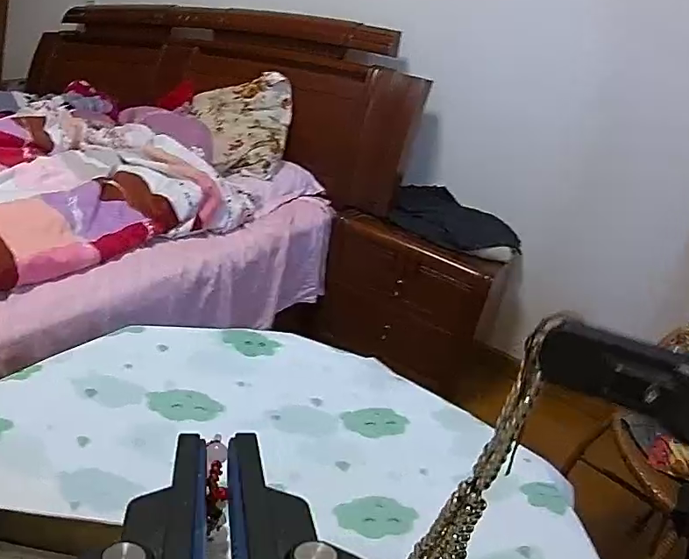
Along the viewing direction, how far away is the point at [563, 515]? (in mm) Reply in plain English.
In this image, the depth of the point at [563, 515] is roughly 443 mm.
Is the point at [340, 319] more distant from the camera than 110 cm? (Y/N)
Y.
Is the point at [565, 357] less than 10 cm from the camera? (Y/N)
N.
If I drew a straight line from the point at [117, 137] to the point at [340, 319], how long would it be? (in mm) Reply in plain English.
The point at [117, 137] and the point at [340, 319] are 894 mm apart.
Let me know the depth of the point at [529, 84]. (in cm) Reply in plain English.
The point at [529, 84] lies at roughly 168.0 cm from the camera.
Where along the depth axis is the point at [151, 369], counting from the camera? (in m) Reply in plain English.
The distance from the camera to the point at [151, 369] is 0.501 m.
